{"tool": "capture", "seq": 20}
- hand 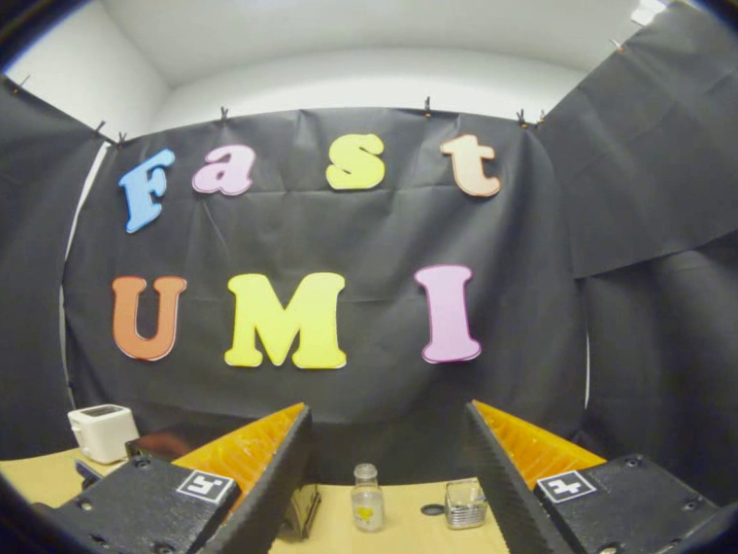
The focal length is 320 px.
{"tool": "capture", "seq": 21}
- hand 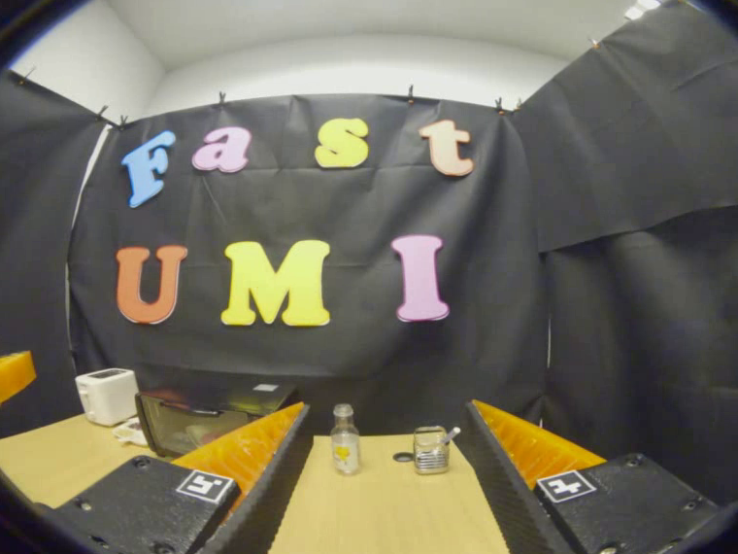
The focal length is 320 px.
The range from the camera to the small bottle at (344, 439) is 0.579 m.
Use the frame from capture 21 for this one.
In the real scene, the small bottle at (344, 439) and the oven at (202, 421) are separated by 0.311 m, point to point.
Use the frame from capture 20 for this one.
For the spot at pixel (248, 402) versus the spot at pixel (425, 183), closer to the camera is the spot at pixel (248, 402).
